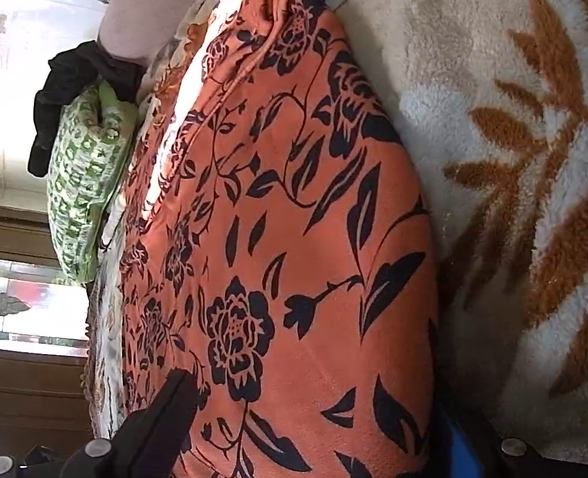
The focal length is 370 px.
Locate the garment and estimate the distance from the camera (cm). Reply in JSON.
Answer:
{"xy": [295, 260], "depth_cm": 16.6}

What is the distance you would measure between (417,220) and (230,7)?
1.315ft

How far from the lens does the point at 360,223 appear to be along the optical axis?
131 mm

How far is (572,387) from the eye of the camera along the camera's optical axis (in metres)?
0.066

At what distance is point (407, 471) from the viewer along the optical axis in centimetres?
8.2

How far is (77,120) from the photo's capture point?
66.3 centimetres

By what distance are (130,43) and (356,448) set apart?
785 mm

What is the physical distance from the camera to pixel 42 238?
4.109ft

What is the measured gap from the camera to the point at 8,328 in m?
1.018

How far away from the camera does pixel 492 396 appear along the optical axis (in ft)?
0.291

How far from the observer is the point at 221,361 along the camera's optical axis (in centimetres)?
21.0

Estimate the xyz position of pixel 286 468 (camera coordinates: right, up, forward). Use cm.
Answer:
(-0.4, -11.1, 15.4)

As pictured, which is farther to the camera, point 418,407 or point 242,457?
point 242,457

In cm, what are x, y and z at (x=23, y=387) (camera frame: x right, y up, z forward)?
(-94.7, -48.2, 93.7)

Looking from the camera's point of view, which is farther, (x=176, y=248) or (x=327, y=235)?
(x=176, y=248)

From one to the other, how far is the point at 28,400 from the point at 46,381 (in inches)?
4.10

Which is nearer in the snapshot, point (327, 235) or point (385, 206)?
point (385, 206)

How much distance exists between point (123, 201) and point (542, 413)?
723 millimetres
